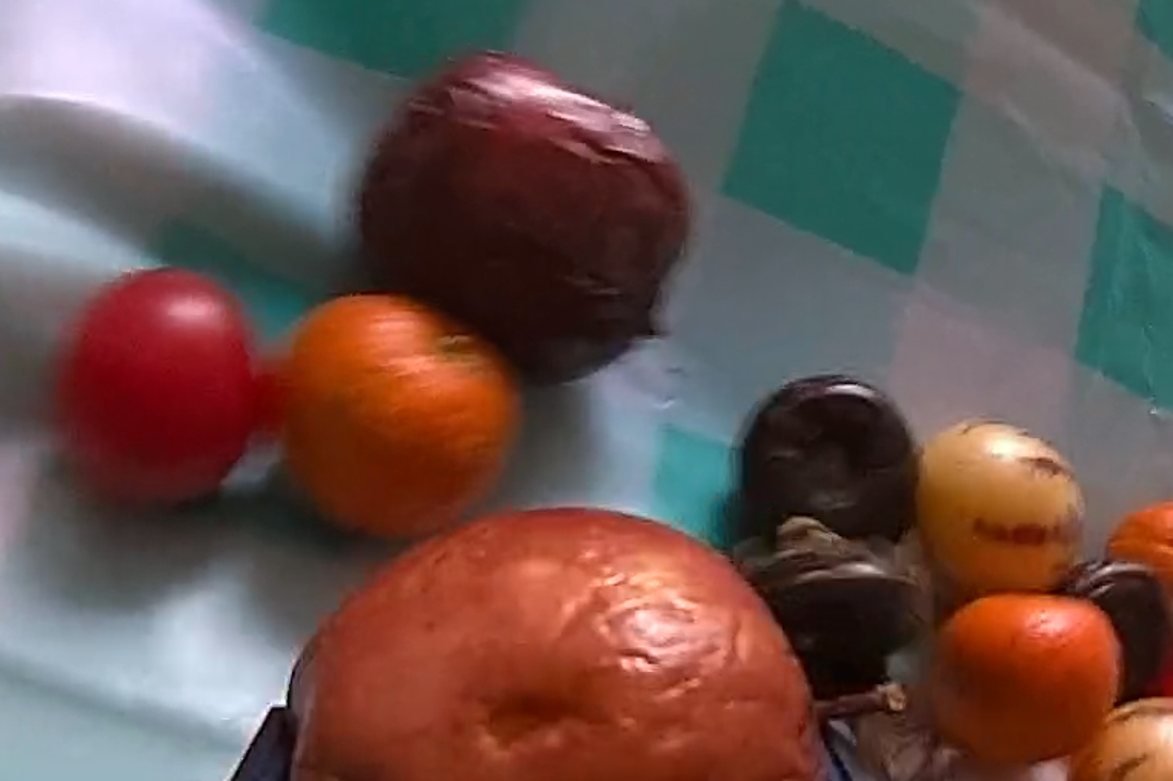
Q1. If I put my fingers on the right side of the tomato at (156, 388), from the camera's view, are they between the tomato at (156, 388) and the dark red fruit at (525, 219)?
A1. yes

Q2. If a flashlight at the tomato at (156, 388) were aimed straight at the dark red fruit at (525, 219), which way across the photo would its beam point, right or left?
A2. right

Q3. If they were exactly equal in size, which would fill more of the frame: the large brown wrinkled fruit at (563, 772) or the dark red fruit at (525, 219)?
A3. the large brown wrinkled fruit

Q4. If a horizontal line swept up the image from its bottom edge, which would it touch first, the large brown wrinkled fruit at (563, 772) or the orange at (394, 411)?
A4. the large brown wrinkled fruit

